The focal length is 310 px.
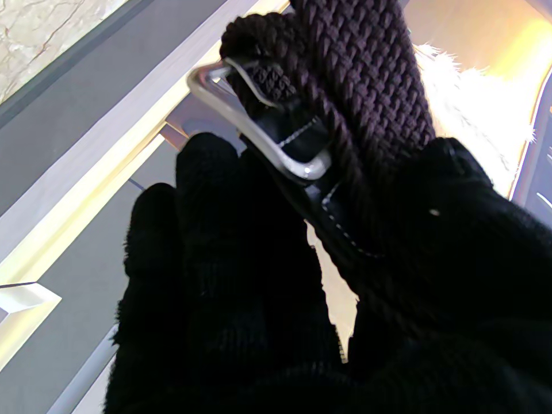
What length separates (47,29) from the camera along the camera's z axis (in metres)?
0.34

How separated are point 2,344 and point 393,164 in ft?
1.28

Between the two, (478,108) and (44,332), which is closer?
(44,332)

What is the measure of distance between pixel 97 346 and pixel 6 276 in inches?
4.38

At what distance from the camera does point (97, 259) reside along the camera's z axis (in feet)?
1.12

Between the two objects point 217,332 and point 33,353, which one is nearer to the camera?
point 217,332

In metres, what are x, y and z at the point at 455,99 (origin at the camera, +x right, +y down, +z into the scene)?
(0.326, -0.195, 0.552)

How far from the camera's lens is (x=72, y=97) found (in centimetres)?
37.5

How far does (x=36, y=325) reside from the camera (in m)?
0.31

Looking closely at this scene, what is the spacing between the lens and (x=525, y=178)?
0.56m

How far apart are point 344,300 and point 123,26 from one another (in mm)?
450

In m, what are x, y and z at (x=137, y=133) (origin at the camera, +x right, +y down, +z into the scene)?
(-0.164, -0.087, 0.381)

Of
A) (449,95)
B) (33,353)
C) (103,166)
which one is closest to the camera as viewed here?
(33,353)

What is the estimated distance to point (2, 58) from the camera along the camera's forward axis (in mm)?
313

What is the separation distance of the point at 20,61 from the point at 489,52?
77.1cm

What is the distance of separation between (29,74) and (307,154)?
0.41 m

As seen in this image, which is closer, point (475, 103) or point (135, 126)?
point (135, 126)

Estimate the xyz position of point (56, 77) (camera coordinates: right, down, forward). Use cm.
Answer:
(-25.5, -15.1, 37.7)

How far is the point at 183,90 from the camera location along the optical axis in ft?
1.34

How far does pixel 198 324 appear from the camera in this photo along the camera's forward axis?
0.08 metres

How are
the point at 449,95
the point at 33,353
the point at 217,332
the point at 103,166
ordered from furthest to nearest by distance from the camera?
the point at 449,95, the point at 103,166, the point at 33,353, the point at 217,332

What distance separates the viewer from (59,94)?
1.220ft

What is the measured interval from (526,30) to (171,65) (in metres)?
0.77
